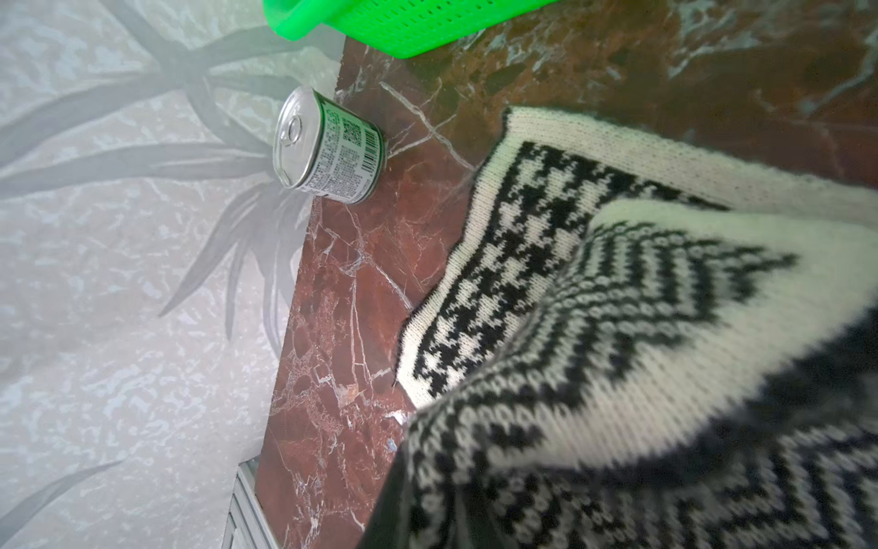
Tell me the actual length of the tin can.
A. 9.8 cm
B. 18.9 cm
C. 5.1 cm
A
